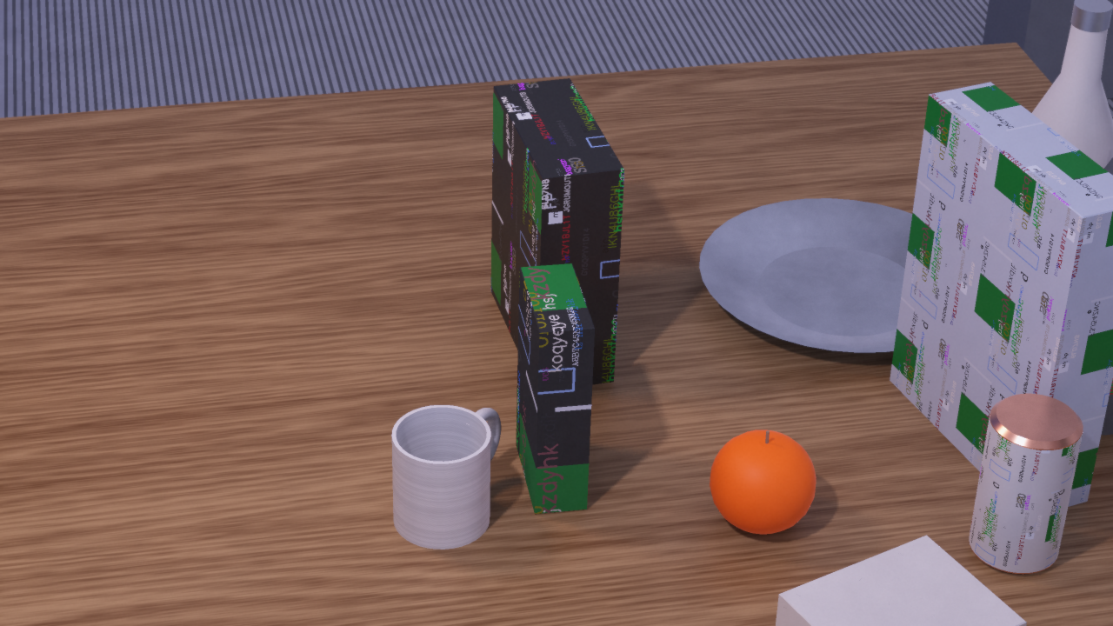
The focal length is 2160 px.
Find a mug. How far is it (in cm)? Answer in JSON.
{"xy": [448, 488], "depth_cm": 156.4}
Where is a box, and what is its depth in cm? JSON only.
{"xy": [554, 387], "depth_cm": 156.9}
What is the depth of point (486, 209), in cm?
200.6
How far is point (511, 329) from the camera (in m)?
1.825
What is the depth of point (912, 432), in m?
1.732
